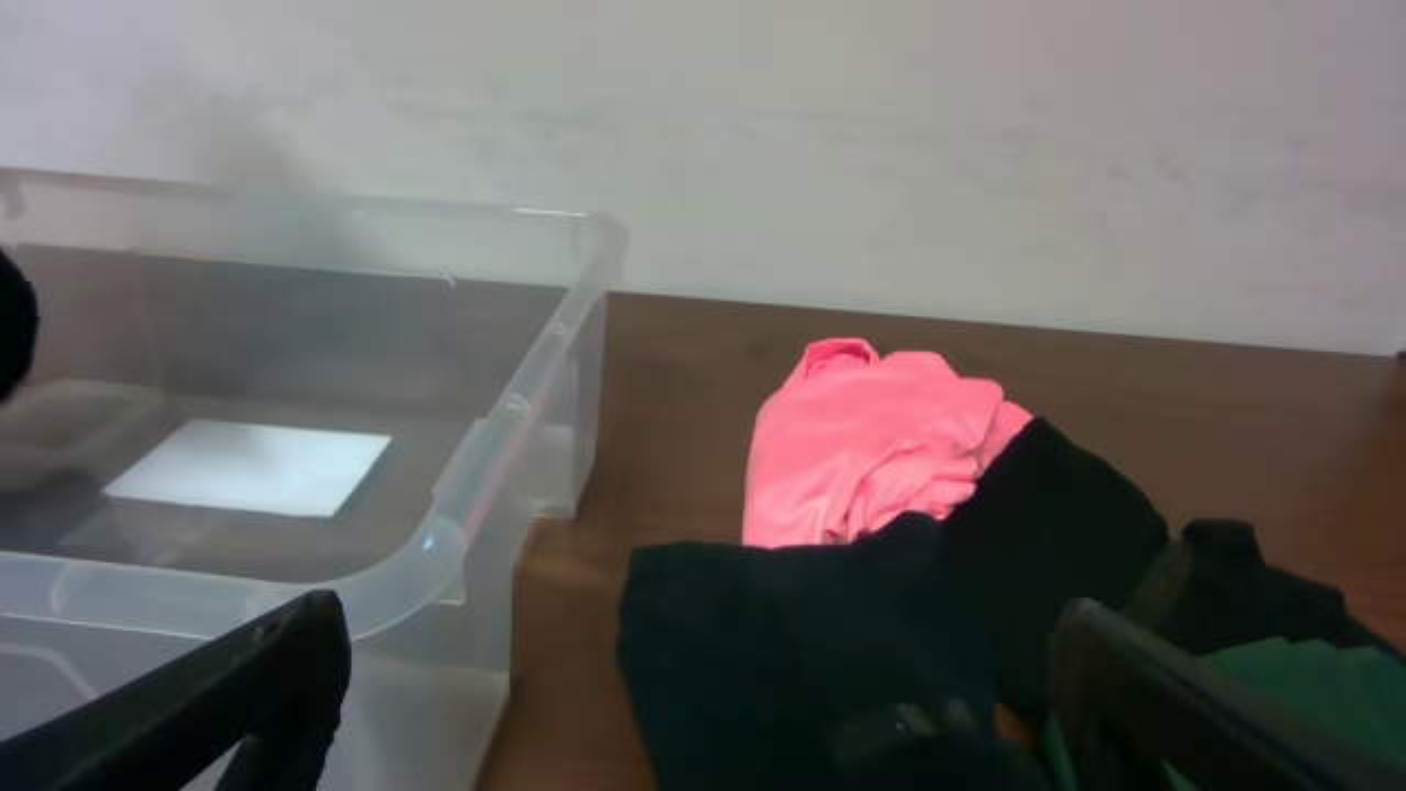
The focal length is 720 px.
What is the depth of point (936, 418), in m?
0.361
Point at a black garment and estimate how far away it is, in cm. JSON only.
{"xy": [1218, 600], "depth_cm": 26.4}
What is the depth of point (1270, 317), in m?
0.592
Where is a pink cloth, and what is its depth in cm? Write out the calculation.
Location: (882, 438)
Edge pixels: (754, 442), (1007, 442)
Span in the image = 1007 - 754 = 253 px
Real span ≈ 12.8 cm
Distance = focal length × real span / span in the image = 720 × 12.8 / 253 = 36.4 cm
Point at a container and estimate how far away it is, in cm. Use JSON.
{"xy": [392, 319], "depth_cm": 39.7}
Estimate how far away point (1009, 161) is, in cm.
55.4
